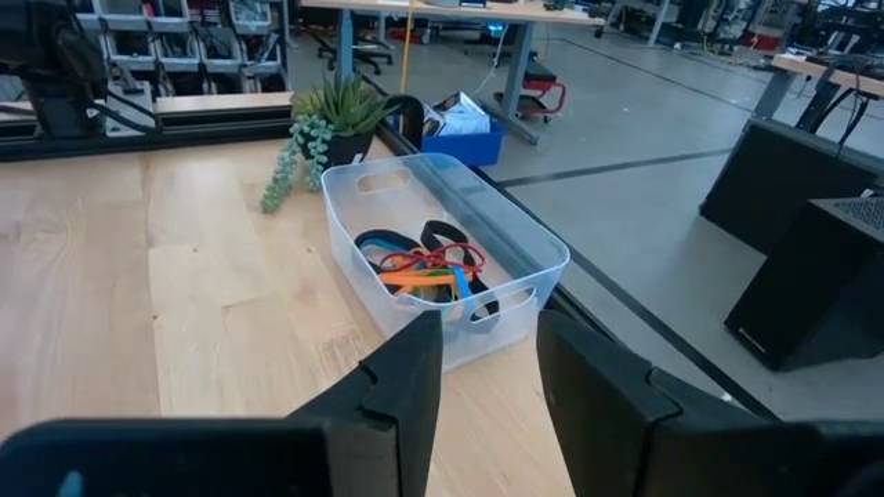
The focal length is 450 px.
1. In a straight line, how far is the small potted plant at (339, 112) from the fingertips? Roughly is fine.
45 centimetres
